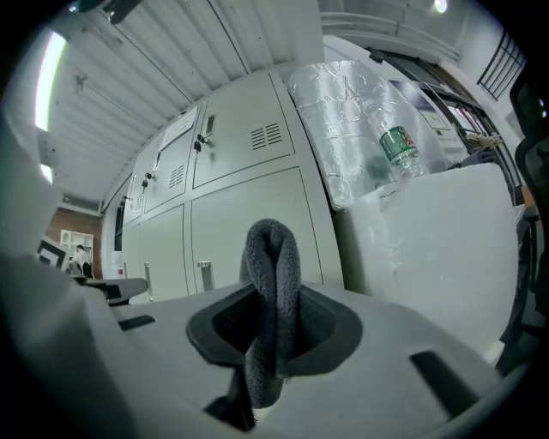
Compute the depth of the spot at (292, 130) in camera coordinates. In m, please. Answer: 0.246 m
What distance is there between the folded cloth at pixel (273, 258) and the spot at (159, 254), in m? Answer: 0.397 m
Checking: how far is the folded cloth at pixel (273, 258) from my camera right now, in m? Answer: 0.098 m
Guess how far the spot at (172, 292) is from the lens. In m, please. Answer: 0.262 m
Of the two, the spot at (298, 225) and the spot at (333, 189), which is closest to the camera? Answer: The spot at (298, 225)
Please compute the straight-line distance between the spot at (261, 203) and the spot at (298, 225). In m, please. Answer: 0.079 m
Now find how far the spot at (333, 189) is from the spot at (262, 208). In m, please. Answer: 0.160 m
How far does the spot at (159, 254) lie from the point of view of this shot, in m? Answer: 0.297 m
